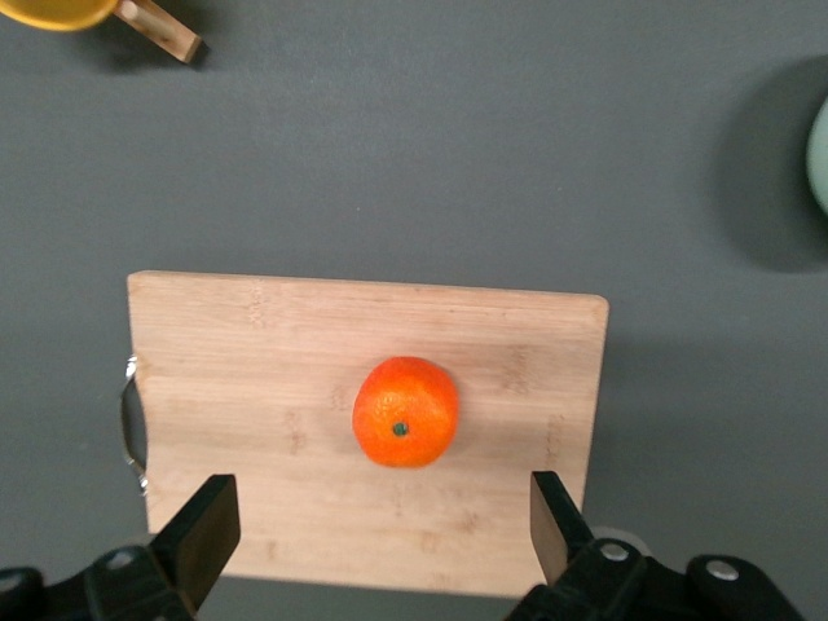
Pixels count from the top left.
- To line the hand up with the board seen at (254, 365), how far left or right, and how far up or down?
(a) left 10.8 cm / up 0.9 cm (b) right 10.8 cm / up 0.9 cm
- a
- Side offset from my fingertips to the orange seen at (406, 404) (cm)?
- Right 0.3 cm
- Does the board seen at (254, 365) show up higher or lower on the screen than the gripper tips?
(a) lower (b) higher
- b
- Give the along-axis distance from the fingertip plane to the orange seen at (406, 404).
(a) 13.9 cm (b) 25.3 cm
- a
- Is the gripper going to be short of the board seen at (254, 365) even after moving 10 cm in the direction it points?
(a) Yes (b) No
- a
